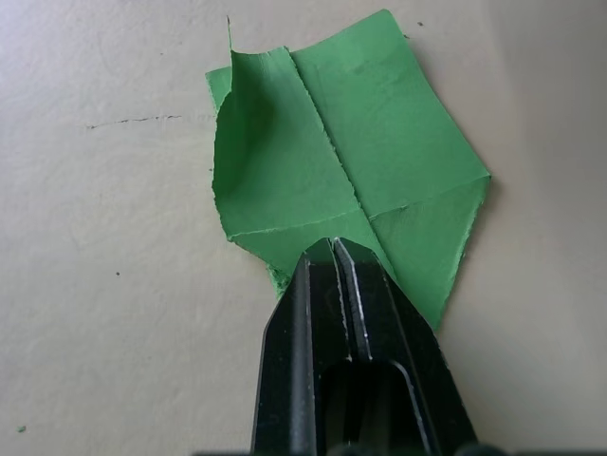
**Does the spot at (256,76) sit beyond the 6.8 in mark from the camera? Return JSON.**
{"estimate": false}

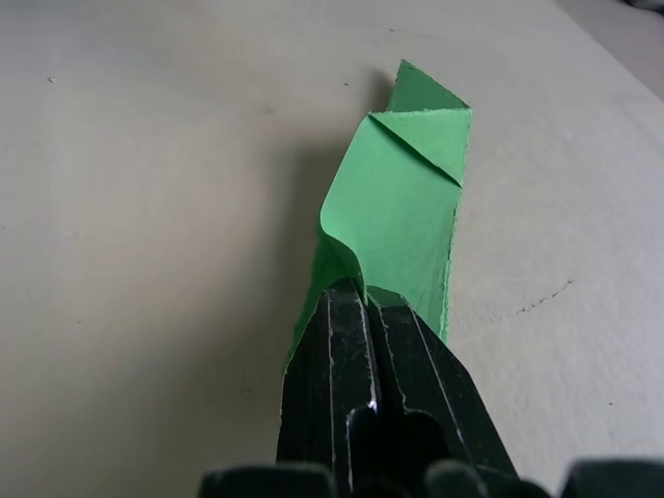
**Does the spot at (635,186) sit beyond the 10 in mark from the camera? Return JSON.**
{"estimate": false}

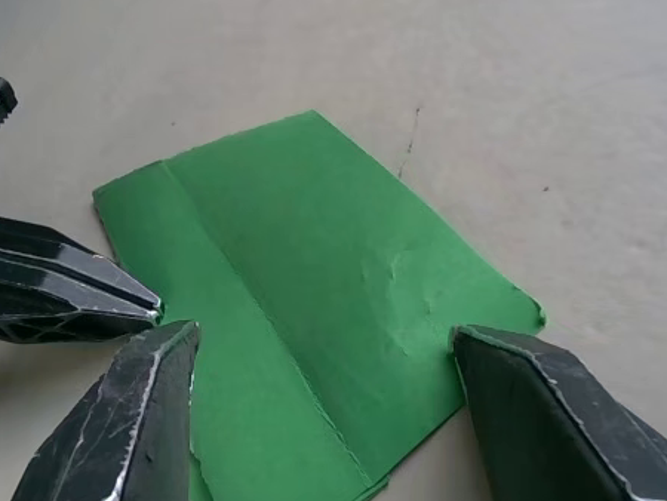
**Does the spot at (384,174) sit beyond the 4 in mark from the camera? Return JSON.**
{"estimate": true}

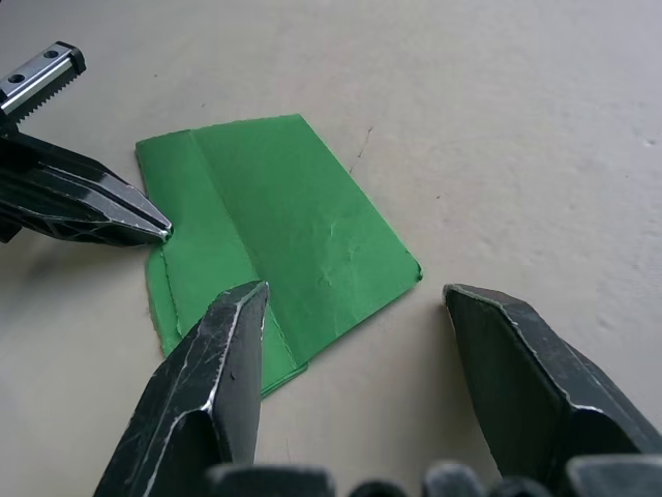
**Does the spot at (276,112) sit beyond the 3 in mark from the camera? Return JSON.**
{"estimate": true}

